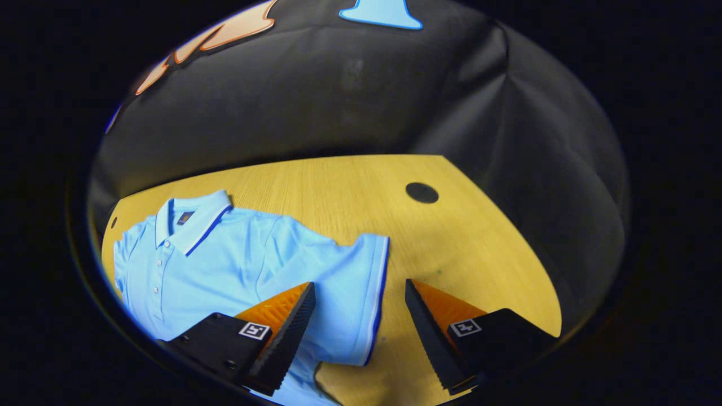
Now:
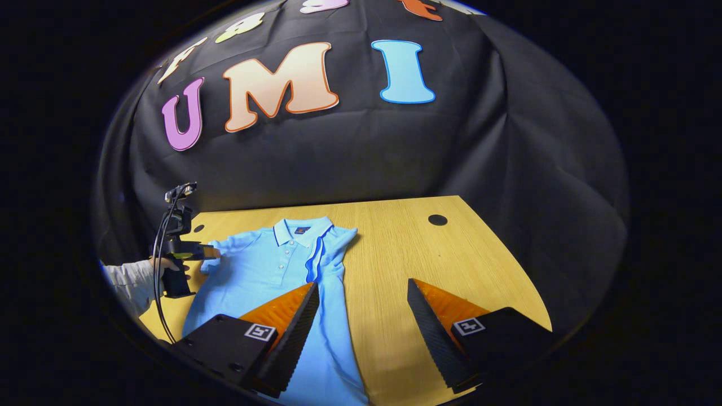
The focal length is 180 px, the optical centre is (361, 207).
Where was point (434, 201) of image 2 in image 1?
[408, 161]
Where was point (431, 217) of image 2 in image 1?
[410, 187]
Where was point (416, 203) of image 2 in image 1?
[381, 163]
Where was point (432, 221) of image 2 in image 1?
[412, 195]
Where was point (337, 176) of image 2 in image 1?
[247, 121]
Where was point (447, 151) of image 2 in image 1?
[430, 94]
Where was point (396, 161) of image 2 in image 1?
[348, 94]
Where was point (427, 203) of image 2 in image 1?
[399, 164]
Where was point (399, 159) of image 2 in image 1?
[354, 91]
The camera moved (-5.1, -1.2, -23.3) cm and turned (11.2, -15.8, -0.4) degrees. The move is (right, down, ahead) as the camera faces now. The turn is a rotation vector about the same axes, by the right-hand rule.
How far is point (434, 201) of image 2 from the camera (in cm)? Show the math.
Match in image 1: (408, 161)
Lens distortion: too large to triangulate
Estimated depth ≈ 56.3 cm
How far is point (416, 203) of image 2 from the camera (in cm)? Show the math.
Match in image 1: (381, 163)
Lens distortion: too large to triangulate
Estimated depth ≈ 55.4 cm
